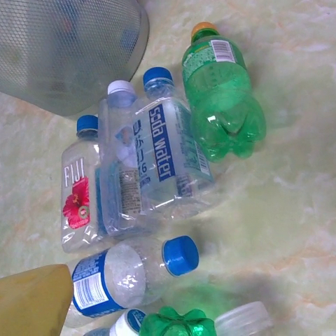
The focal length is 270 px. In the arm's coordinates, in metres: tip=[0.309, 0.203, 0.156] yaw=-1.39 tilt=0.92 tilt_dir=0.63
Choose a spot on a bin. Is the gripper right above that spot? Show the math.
Bin: at (60, 49)
Going straight down, the gripper lands at: (300, 271)
Offset right in the picture ≈ -0.194 m
Offset up in the picture ≈ 0.231 m
Picture right, in the arm's axes = (cos(yaw), sin(yaw)) = (cos(-1.39), sin(-1.39)) = (0.180, -0.984)
Picture up, in the arm's axes = (-sin(yaw), cos(yaw)) = (0.984, 0.180)
Move = offset right × picture right + offset up × picture up = -0.194 × (0.180, -0.984) + 0.231 × (0.984, 0.180) = (0.192, 0.232) m
Goal = tip + move = (0.309, 0.203) + (0.192, 0.232) = (0.501, 0.435) m
Length of the move = √(0.192² + 0.232²) = 0.301 m
Lined up (within 0.02 m)? 0.301 ≥ 0.02, so no
